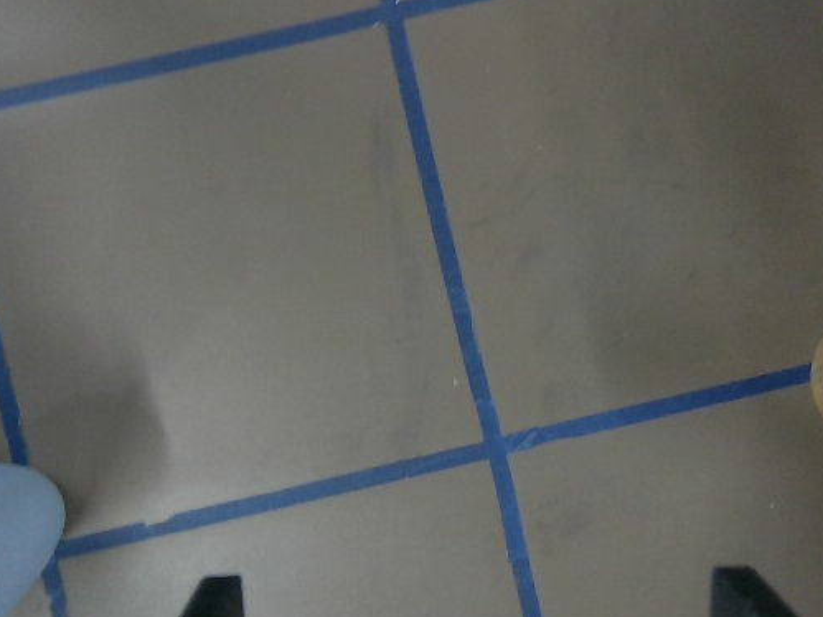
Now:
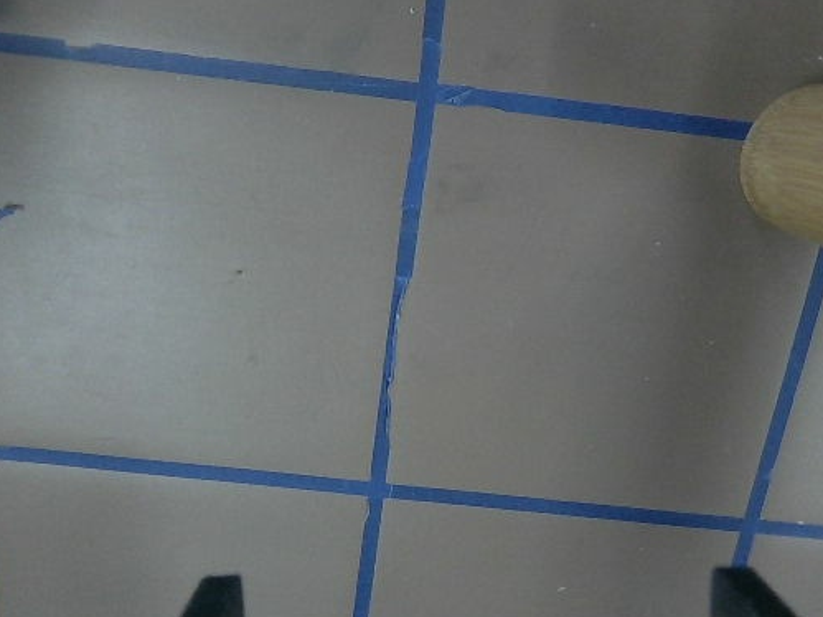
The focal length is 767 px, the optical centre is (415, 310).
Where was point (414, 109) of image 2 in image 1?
[489, 466]
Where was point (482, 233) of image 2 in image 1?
[596, 558]
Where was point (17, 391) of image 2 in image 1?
out of view
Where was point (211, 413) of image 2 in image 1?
out of view
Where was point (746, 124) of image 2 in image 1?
[805, 367]
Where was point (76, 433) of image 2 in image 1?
out of view
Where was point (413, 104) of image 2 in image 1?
[486, 462]
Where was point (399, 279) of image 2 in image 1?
out of view
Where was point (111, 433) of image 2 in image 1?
out of view
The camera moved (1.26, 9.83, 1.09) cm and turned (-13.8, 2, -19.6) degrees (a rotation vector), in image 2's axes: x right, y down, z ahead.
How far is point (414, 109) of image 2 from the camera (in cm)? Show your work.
Same point in image 1: (489, 466)
Lens distortion: small
With the camera's turn undone = (489, 466) rotated by (13.8, -2, 19.6) degrees = (437, 293)
Disparity in y = 293 − 109 = 184 px
Pixels from centre = 293 − 310 = -17 px
Depth = (focal length × move down − pixels from centre × move ahead) ÷ disparity = (767 × 9.83 − (-17) × 1.09) ÷ 184 = (7539.61 − (-18.53)) ÷ 184 = 7558.14 ÷ 184 = 41.1 cm
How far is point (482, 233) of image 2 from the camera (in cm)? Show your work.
Same point in image 1: (596, 558)
Lens distortion: small
With the camera's turn undone = (596, 558) rotated by (13.8, -2, 19.6) degrees = (502, 406)
Disparity in y = 406 − 233 = 173 px
Pixels from centre = 406 − 310 = 96 px
Depth = (focal length × move down − pixels from centre × move ahead) ÷ disparity = (767 × 9.83 − 96 × 1.09) ÷ 173 = (7539.61 − 104.64) ÷ 173 = 7434.97 ÷ 173 = 43.0 cm
